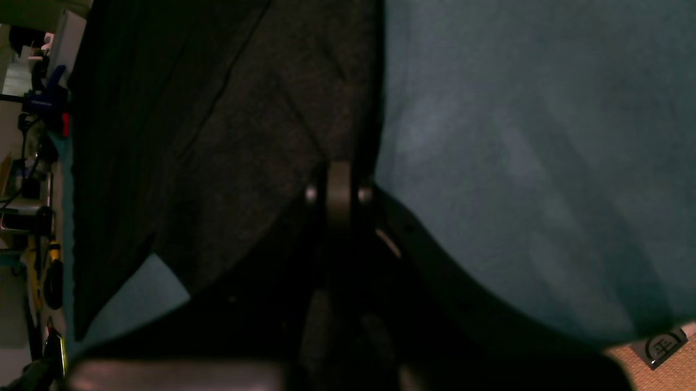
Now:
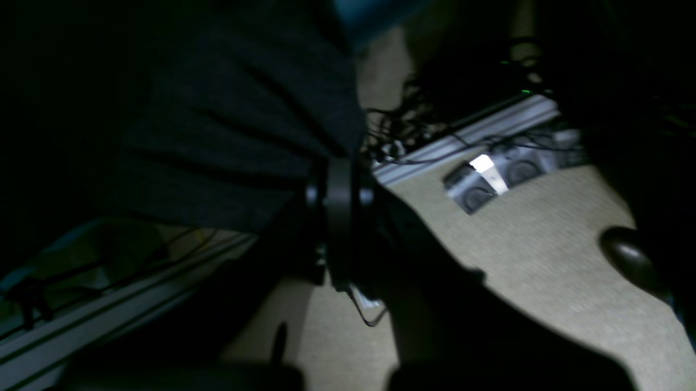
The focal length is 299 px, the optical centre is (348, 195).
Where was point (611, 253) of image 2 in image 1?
out of view
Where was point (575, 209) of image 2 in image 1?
out of view
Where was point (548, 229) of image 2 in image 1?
out of view
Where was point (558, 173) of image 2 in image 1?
out of view
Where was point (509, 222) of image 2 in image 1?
out of view
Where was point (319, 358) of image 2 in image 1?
out of view
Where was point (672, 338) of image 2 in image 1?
out of view
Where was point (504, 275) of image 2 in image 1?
out of view
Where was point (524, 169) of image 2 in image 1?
out of view
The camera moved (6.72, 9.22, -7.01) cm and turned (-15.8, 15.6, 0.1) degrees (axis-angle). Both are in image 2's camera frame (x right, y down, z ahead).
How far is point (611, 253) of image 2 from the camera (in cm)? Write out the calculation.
In image 1: out of view, so can't triangulate
Depth by eye ≈ 71.7 cm
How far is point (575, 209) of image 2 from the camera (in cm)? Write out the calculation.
In image 1: out of view, so can't triangulate
Depth by eye ≈ 74.7 cm
